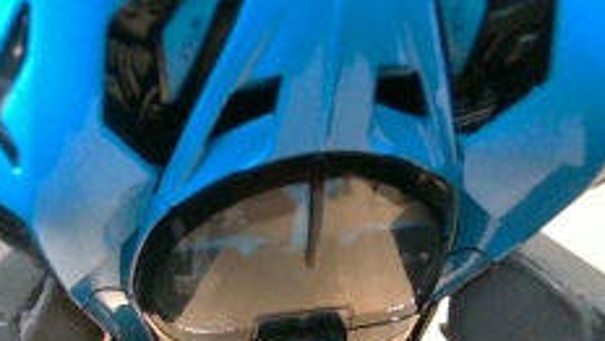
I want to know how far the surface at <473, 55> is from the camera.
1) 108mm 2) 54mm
2
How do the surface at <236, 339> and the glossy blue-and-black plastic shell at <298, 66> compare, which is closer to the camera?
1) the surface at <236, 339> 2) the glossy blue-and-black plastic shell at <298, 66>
2
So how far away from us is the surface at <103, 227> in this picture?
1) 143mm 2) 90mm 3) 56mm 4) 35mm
3
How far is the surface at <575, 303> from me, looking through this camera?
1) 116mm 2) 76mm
2
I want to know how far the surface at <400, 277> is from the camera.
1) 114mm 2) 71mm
2
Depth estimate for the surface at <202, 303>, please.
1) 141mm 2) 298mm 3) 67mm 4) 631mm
3
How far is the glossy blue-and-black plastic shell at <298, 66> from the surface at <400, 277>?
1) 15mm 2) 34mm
2
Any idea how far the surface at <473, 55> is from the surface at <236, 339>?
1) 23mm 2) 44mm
2
